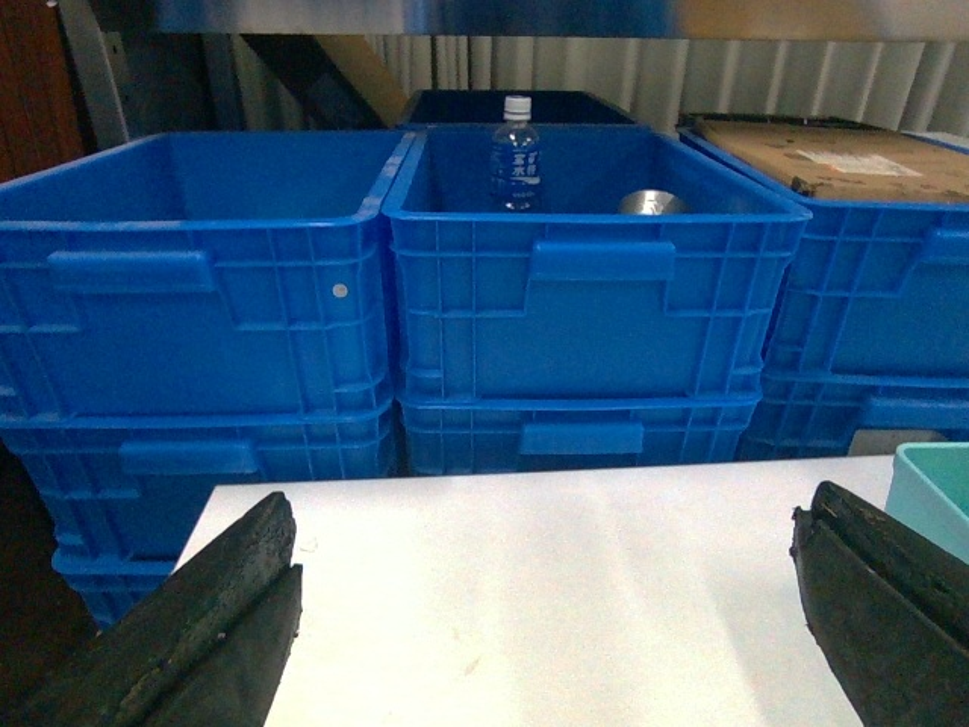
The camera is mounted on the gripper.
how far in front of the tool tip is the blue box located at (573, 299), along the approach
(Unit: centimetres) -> 35.7 cm.
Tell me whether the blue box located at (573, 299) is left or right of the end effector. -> Right.
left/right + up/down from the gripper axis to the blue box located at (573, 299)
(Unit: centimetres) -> 5.3 cm right; 11.4 cm down.
